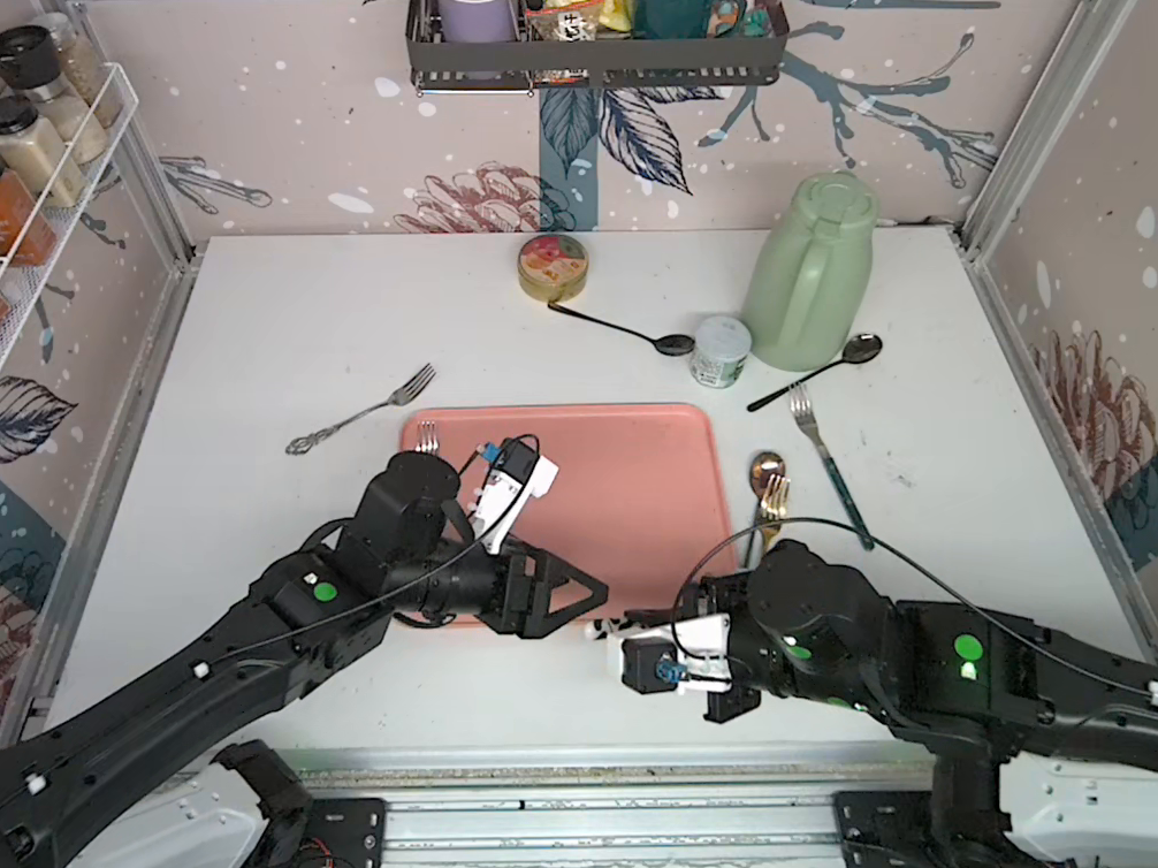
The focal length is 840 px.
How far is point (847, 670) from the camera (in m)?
0.541
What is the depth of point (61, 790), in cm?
43.5
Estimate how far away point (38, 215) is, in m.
0.762
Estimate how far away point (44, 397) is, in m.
0.956
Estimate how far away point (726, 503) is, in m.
0.963
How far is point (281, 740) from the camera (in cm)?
81.0
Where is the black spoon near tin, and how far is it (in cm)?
(668, 343), 111.4 cm
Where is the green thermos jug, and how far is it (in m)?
(808, 280), 0.919 m
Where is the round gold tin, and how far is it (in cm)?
(551, 269), 115.6 cm
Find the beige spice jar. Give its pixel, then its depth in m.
(31, 152), 0.774 m
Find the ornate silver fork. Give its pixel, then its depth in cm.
(396, 400), 106.2 cm
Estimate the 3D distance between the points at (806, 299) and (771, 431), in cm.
19.2
